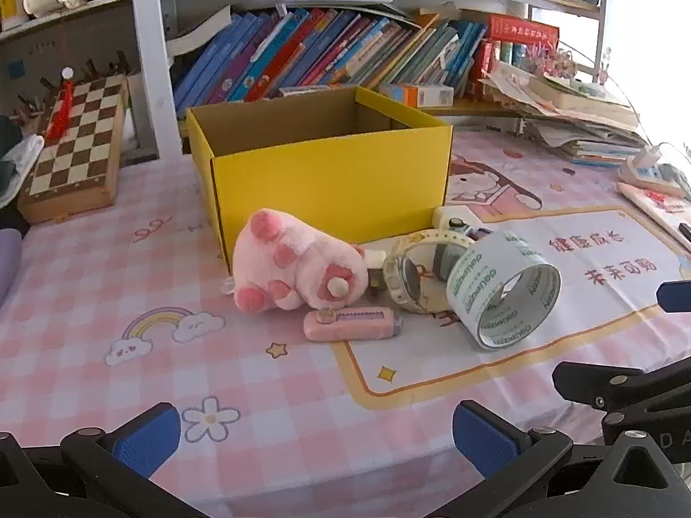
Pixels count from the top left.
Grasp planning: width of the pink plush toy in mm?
approx. 65 millimeters
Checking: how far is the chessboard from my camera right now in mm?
approx. 485 millimeters
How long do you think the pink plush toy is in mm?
approx. 100 millimeters
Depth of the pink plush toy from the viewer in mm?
approx. 305 millimeters
